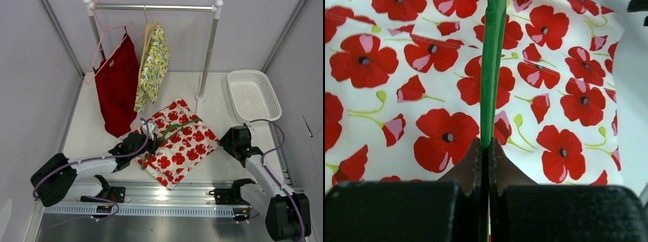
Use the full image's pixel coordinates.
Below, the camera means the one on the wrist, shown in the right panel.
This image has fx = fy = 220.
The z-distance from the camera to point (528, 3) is 0.251 m.
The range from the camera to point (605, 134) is 0.245 m.
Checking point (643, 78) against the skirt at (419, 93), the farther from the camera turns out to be point (643, 78).
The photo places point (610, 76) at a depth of 0.273 m.
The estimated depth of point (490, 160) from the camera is 0.102 m.
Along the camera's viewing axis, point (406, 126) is 0.198 m out.
